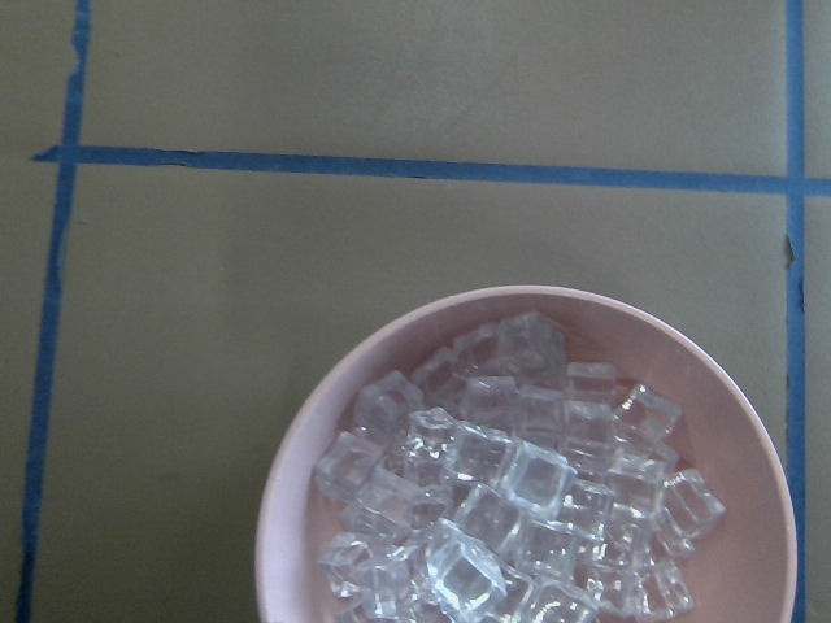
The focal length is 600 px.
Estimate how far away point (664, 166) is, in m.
0.338
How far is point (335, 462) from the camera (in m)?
0.270
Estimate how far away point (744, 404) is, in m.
0.230
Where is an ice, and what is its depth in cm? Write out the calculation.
Position in the image: (347, 464)
Edges: (325, 495), (364, 438)
Size in the image = √((364 - 325)² + (495 - 438)²) = 69 px
True size ≈ 3.0 cm
Distance from the camera = focal length · true size / size in the image = 600 · 3.0 / 69 = 26.1 cm
